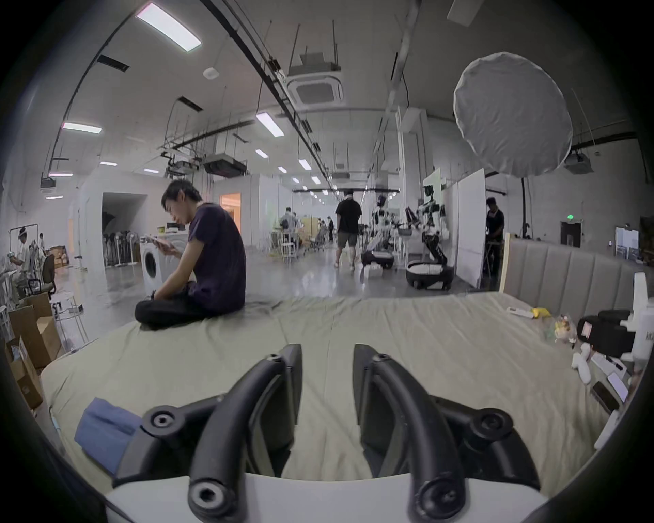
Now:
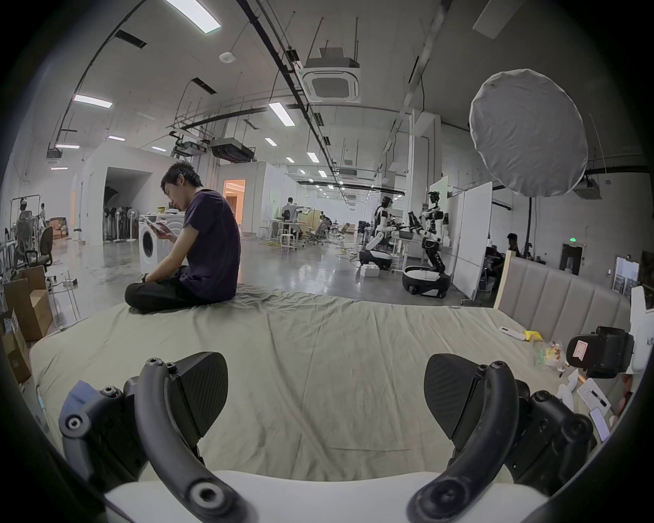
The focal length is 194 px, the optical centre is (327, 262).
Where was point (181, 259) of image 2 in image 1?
[188, 273]
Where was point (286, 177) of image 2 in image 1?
[280, 187]
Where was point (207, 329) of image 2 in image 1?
[220, 339]
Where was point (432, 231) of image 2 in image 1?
[431, 224]
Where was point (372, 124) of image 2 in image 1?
[360, 126]
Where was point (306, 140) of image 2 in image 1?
[296, 148]
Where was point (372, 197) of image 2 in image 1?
[367, 198]
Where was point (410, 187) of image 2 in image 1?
[404, 184]
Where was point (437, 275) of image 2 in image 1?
[440, 267]
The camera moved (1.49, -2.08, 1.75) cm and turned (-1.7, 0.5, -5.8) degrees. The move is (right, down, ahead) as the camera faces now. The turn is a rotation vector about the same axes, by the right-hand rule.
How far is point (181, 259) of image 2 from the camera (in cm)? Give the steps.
Match in image 1: (188, 273)
Lens distortion: too large to triangulate
Depth by eye: about 66.8 cm
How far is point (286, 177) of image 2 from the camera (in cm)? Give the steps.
Match in image 1: (280, 187)
Lens distortion: small
With the camera's turn undone = (280, 187) rotated by (1.7, -0.5, 5.8) degrees = (286, 176)
Disparity in y = 176 - 177 = -1 px, too small to triangulate
Depth by eye: about 720.9 cm
